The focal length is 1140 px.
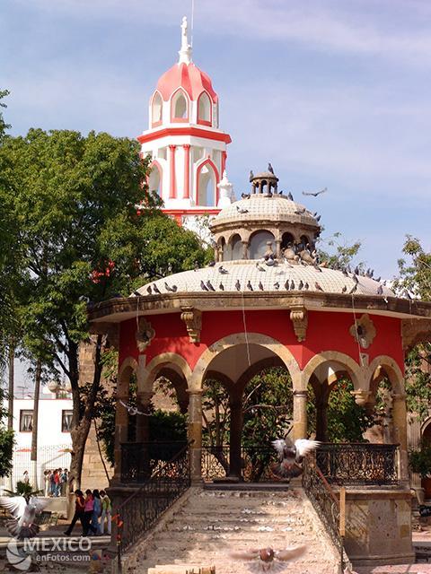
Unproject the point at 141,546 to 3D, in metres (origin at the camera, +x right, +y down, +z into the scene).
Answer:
(-1.26, 4.40, 19.30)

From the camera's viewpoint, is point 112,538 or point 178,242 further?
point 178,242

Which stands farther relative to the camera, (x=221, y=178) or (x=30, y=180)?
(x=221, y=178)

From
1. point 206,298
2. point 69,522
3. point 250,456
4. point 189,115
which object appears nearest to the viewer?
point 206,298

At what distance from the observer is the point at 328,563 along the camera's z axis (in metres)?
18.5

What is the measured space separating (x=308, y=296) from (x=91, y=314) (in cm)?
509

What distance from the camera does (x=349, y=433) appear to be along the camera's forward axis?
1247 inches

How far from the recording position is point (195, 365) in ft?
72.0

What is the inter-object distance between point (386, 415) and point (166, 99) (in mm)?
23085

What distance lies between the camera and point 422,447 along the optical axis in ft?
127

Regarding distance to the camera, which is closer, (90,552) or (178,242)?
(90,552)

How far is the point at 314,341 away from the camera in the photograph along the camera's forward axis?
21828 millimetres

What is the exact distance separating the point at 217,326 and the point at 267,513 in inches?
152

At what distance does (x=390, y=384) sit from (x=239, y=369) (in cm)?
398

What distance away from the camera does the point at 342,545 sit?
60.1 feet

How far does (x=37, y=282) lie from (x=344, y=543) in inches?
447

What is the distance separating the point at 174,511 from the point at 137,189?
39.4ft

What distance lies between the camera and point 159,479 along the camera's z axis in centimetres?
2111

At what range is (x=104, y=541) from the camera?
1036 inches

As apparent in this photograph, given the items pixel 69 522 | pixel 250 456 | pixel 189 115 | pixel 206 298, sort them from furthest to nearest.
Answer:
pixel 189 115 > pixel 69 522 > pixel 250 456 > pixel 206 298

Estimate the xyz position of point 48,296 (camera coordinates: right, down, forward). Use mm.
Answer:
(-4070, 230, 27828)

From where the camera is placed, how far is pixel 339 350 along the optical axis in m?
22.0

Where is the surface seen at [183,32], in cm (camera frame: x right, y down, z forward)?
(-149, -1193, 5338)
